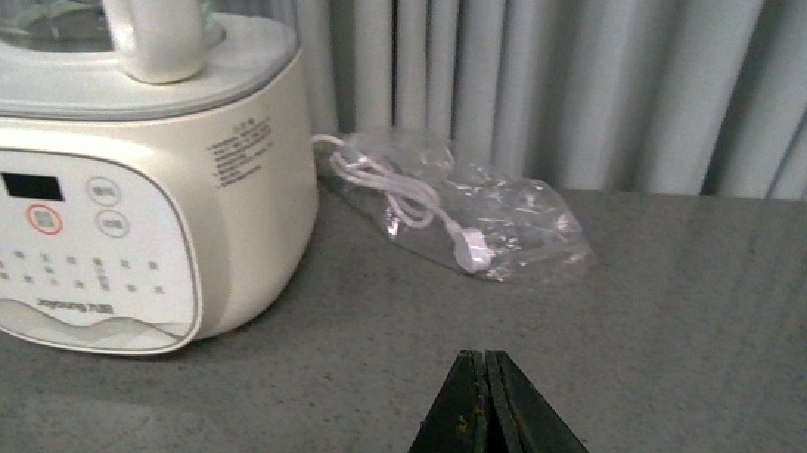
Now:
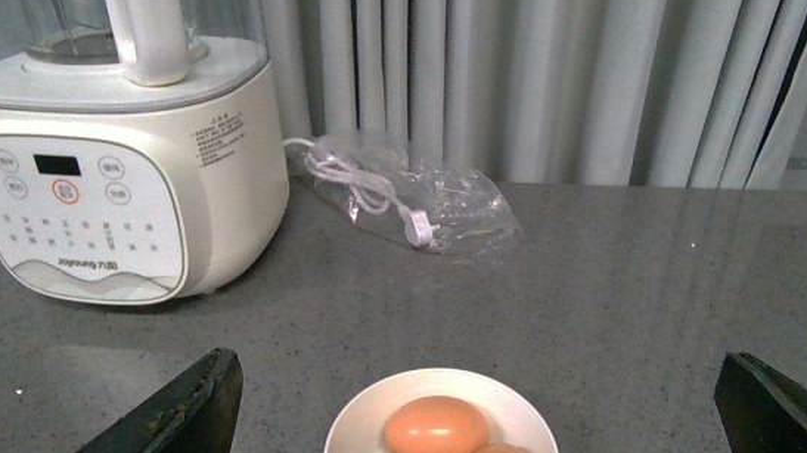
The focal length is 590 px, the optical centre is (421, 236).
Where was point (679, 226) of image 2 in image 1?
[769, 248]
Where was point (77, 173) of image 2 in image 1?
[59, 197]
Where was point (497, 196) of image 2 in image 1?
[565, 214]
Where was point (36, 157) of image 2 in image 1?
[5, 175]
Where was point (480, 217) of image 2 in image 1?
[546, 240]
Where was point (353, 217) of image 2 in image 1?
[391, 232]
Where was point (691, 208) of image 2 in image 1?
[777, 225]
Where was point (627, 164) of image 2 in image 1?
[702, 170]
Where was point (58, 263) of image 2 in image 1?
[37, 304]
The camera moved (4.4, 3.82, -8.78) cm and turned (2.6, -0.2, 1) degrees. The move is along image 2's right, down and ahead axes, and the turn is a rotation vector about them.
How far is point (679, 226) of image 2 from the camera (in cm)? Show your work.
Match in image 1: (769, 248)
Lens distortion: small
Without the rotation = (769, 248) rotated by (-2.6, 0.2, -1) degrees = (773, 269)
Shift in x = 773 - 679 = 94 px
Pixels from centre = 773 - 421 = 352 px
Depth = (focal length * move right - pixels from centre * move ahead) / shift = (590 * 4.4 - 352 * (-8.78)) / 94 = (2596 - (-3090.56)) / 94 = 5686.56 / 94 = 60.5 cm
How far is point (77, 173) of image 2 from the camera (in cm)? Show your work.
Match in image 1: (59, 197)
Lens distortion: small
Without the rotation = (59, 197) rotated by (-2.6, 0.2, -1) degrees = (62, 230)
Shift in y = 230 - 173 = 57 px
Pixels from centre = 230 - 236 = -6 px
Depth = (focal length * move down - pixels from centre * move ahead) / shift = (590 * 3.82 - (-6) * (-8.78)) / 57 = (2253.8 - 52.68) / 57 = 2201.12 / 57 = 38.6 cm
